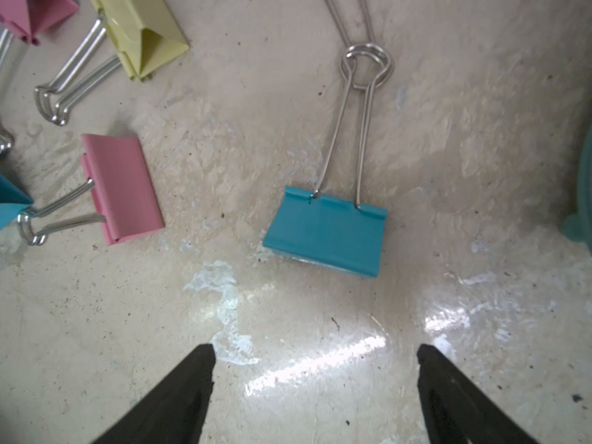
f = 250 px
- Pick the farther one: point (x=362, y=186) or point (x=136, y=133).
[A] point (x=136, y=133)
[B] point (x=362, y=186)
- [A]
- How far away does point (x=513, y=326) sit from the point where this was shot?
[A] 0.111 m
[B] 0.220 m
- [A]
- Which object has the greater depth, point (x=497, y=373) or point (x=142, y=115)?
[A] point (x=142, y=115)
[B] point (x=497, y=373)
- [A]
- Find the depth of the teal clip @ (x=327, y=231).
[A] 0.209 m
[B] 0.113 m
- [B]
